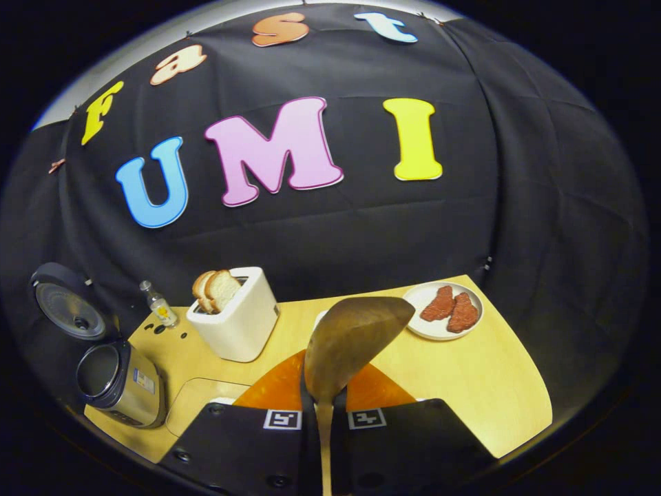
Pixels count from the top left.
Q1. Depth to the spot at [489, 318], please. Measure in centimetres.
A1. 38.8 cm from the camera.

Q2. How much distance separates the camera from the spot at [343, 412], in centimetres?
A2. It's about 6.5 cm away.

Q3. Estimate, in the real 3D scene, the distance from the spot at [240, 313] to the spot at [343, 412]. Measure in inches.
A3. Approximately 15.3 in.

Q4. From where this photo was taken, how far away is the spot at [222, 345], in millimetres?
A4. Somewhere near 379 mm.

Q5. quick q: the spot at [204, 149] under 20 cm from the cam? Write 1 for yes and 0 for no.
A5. 0

